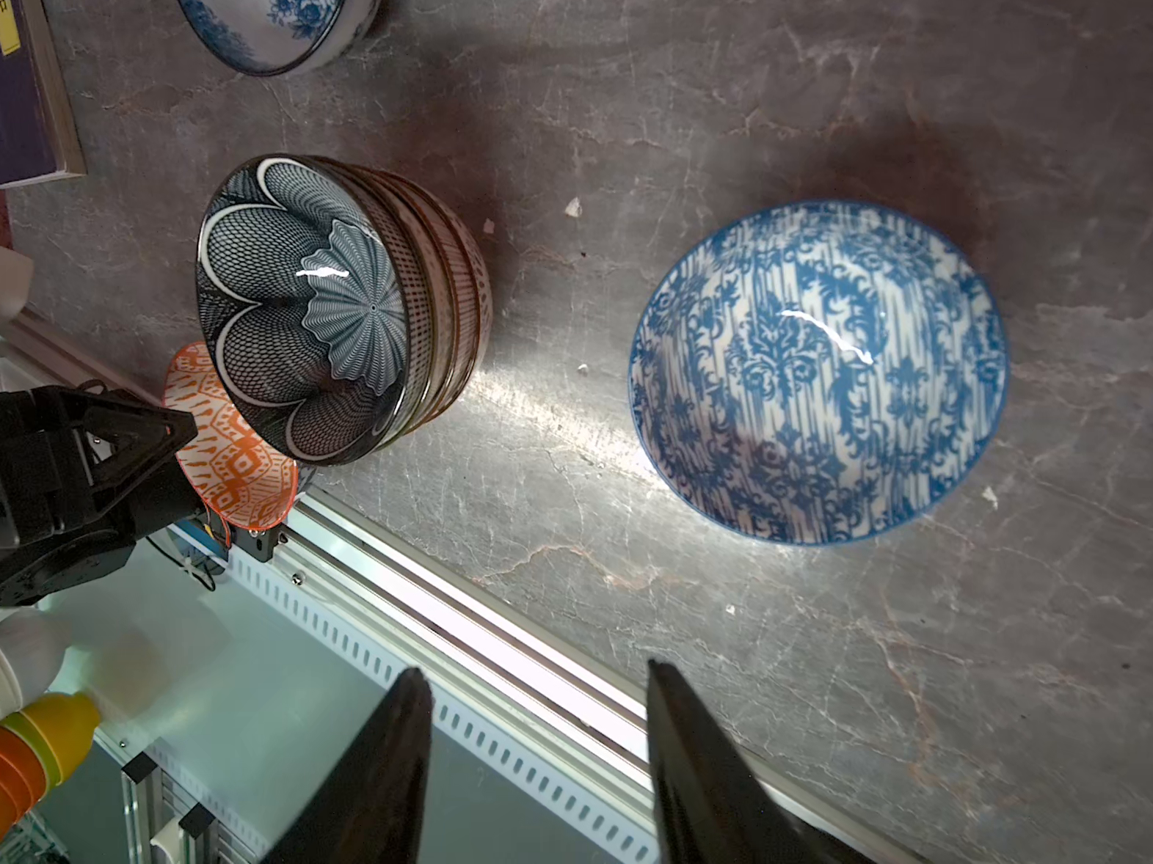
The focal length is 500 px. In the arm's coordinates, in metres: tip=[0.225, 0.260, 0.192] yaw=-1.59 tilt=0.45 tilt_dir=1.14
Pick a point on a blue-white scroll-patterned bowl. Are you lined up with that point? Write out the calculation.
Blue-white scroll-patterned bowl: pixel (820, 374)
Where the gripper would land: (658, 463)
Error right in the picture: about 0.058 m
Error up in the picture: about 0.031 m
Picture right, in the arm's axes = (cos(yaw), sin(yaw)) = (cos(-1.59), sin(-1.59)) = (-0.019, -1.000)
Picture up, in the arm's axes = (-sin(yaw), cos(yaw)) = (1.000, -0.019)
Move = error right * picture right + error up * picture up = 0.058 * (-0.019, -1.000) + 0.031 * (1.000, -0.019) = (0.030, -0.059) m
Goal = tip + move = (0.225, 0.260) + (0.030, -0.059) = (0.255, 0.201) m
Distance to move = sqrt(0.030^2 + (-0.059)^2) = 0.066 m
Lined up (within 0.02 m)? 0.066 >= 0.02, so no
